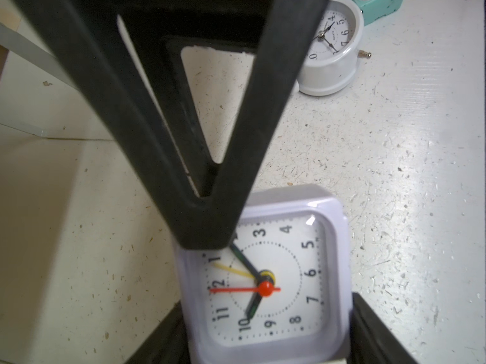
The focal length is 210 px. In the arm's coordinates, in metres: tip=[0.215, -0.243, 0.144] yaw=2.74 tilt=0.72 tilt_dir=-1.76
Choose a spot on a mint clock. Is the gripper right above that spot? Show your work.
Mint clock: at (378, 4)
Where the gripper would land: (272, 303)
Gap right in the picture: about 0.103 m
Gap up in the picture: about 0.263 m
Picture right, in the arm's axes = (cos(yaw), sin(yaw)) = (cos(2.74), sin(2.74)) = (-0.920, 0.391)
Picture up, in the arm's axes = (-sin(yaw), cos(yaw)) = (-0.391, -0.920)
Move = gap right * picture right + gap up * picture up = 0.103 * (-0.920, 0.391) + 0.263 * (-0.391, -0.920) = (-0.198, -0.202) m
Goal = tip + move = (0.215, -0.243) + (-0.198, -0.202) = (0.017, -0.445) m
Distance to move = sqrt((-0.198)^2 + (-0.202)^2) = 0.283 m
Lined up (within 0.02 m)? 0.283 >= 0.02, so no
